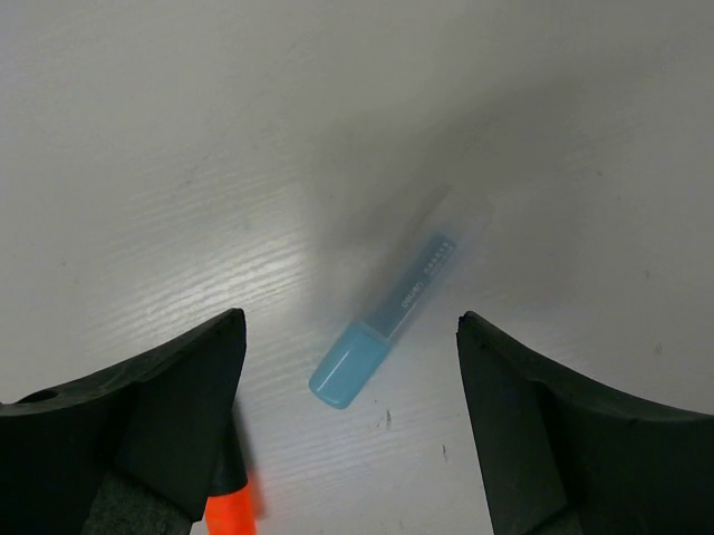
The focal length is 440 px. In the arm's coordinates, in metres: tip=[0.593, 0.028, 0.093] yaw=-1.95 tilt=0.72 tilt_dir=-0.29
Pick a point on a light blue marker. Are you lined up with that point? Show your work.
Light blue marker: at (370, 337)
Going straight down, the gripper lands at: (366, 281)
Gap right in the picture ≈ 0.003 m
Gap up in the picture ≈ -0.025 m
Picture right, in the arm's axes = (cos(yaw), sin(yaw)) = (cos(-1.95), sin(-1.95)) = (-0.370, -0.929)
Picture up, in the arm's axes = (-sin(yaw), cos(yaw)) = (0.929, -0.370)
Move = gap right · picture right + gap up · picture up = 0.003 · (-0.370, -0.929) + (-0.025) · (0.929, -0.370) = (-0.024, 0.006) m
New position = tip + move = (0.593, 0.028) + (-0.024, 0.006) = (0.569, 0.034) m
Distance to move = √((-0.024)² + 0.006²) = 0.025 m
Lined up (within 0.02 m)? 0.025 ≥ 0.02, so no
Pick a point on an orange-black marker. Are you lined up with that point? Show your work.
Orange-black marker: at (229, 507)
Going straight down, the gripper lands at: (366, 281)
Gap right in the picture ≈ -0.071 m
Gap up in the picture ≈ -0.121 m
Picture right, in the arm's axes = (cos(yaw), sin(yaw)) = (cos(-1.95), sin(-1.95)) = (-0.370, -0.929)
Picture up, in the arm's axes = (-sin(yaw), cos(yaw)) = (0.929, -0.370)
Move = gap right · picture right + gap up · picture up = -0.071 · (-0.370, -0.929) + (-0.121) · (0.929, -0.370) = (-0.086, 0.111) m
New position = tip + move = (0.593, 0.028) + (-0.086, 0.111) = (0.507, 0.139) m
Distance to move = √((-0.086)² + 0.111²) = 0.140 m
Lined up (within 0.02 m)? 0.140 ≥ 0.02, so no
